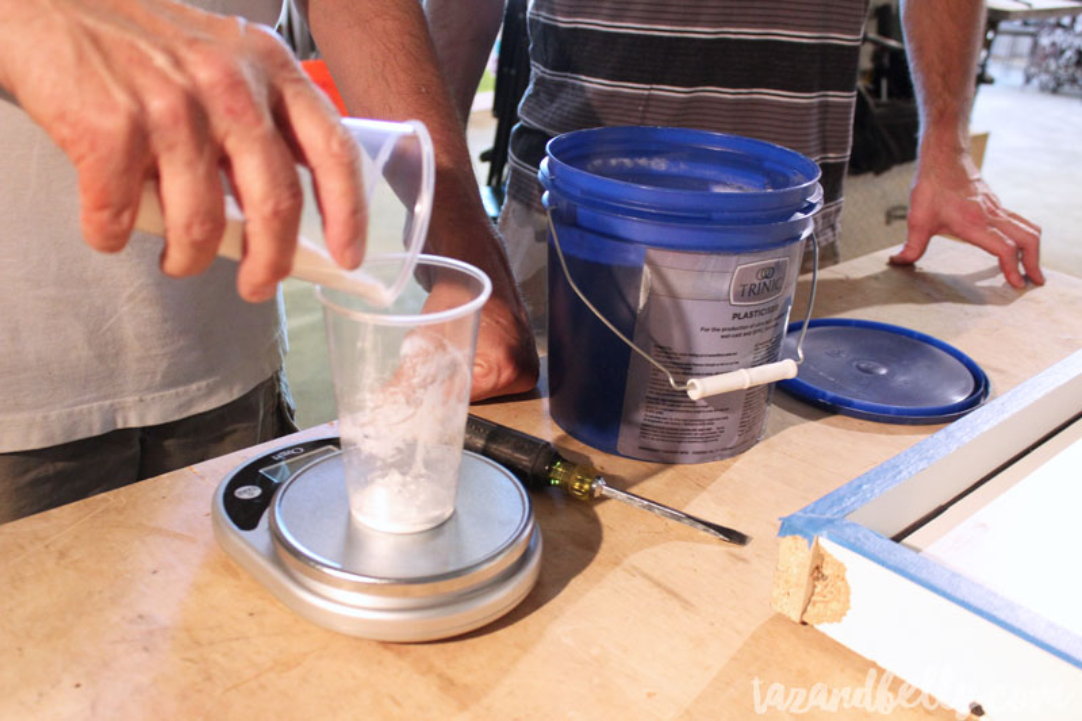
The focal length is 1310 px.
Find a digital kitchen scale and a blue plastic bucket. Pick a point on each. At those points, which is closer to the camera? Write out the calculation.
Digital kitchen scale: at (369, 562), depth ≈ 70.5 cm
Blue plastic bucket: at (668, 282), depth ≈ 82.7 cm
Comparison: 70.5 < 82.7
Closer to the camera: digital kitchen scale
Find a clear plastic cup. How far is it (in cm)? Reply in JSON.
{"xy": [406, 391], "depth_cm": 70.8}
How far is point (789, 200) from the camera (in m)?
0.812
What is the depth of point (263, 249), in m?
0.630
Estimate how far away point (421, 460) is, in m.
0.724
